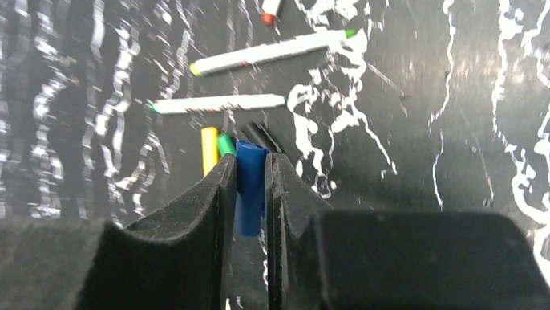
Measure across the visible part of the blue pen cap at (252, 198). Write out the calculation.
Actual size ≈ 4.1 cm
Opposite edges: (252, 143), (252, 236)
Size in pixels = 236 - 143 = 93 px
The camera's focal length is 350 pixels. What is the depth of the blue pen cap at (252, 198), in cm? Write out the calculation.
Distance = focal length · actual size / size in pixels = 350 · 4.1 / 93 = 15.4 cm
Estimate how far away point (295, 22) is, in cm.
25.6
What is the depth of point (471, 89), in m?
0.205
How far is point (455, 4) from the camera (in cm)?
20.9
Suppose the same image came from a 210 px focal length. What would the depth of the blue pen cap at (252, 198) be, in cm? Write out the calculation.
Distance = focal length · actual size / size in pixels = 210 · 4.1 / 93 = 9.3 cm
